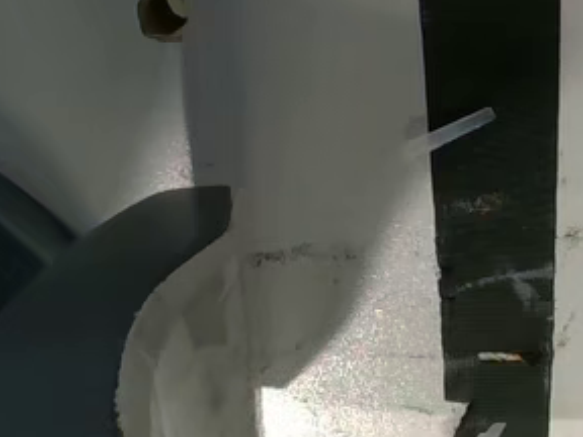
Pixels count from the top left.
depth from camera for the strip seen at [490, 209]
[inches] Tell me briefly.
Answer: Estimated at 6 inches.
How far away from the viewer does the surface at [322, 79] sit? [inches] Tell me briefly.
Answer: 5 inches from the camera.
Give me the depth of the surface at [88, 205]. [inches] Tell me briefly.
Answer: The depth is 6 inches.
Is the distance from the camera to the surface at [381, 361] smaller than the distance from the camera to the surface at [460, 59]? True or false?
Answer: false
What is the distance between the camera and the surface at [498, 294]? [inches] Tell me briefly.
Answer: Maybe 6 inches.
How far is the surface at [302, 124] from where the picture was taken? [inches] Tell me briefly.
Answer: About 5 inches.
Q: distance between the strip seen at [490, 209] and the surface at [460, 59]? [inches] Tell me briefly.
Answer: Roughly 1 inch.
